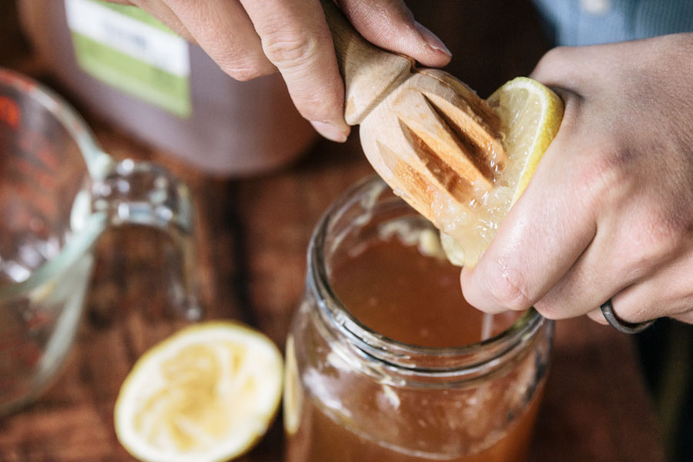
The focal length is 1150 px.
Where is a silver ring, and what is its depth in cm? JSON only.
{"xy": [621, 323], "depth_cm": 35.4}
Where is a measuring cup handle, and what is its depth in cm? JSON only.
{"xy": [159, 213], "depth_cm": 48.0}
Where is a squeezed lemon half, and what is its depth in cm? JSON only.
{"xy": [524, 157], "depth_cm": 33.8}
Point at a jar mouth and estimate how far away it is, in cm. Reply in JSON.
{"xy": [385, 343], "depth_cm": 36.5}
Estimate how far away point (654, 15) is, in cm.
55.1
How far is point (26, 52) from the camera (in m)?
0.61
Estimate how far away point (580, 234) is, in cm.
32.4
